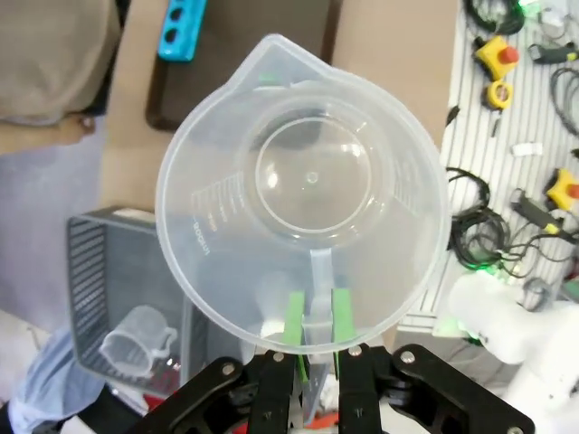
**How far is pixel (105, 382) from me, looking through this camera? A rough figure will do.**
1.33 m.

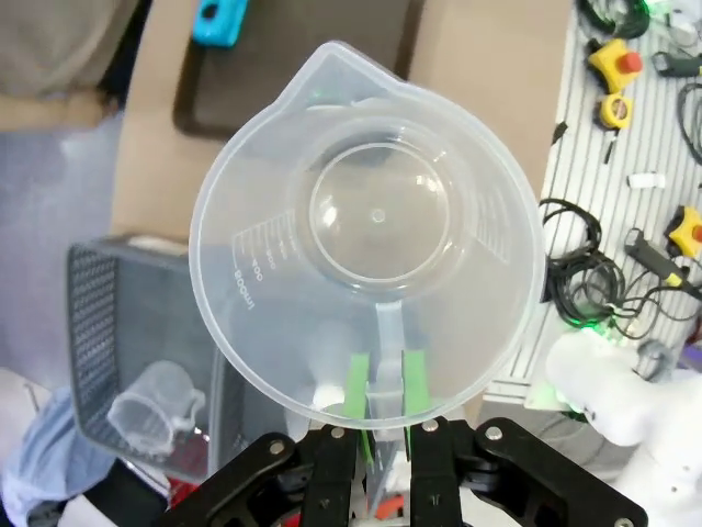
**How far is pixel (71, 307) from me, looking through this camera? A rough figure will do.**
0.42 m.

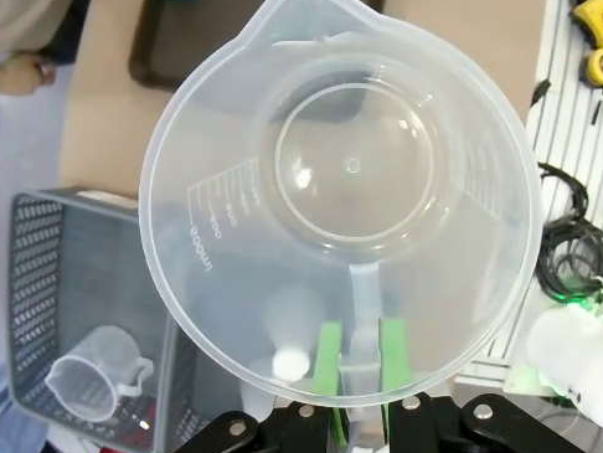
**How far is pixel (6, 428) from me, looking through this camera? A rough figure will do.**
1.15 m.

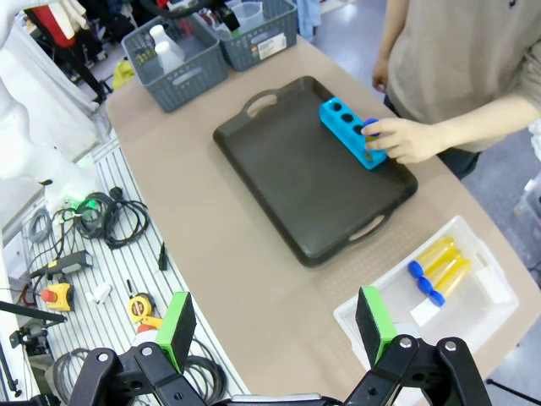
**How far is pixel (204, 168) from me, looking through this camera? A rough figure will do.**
0.69 m.

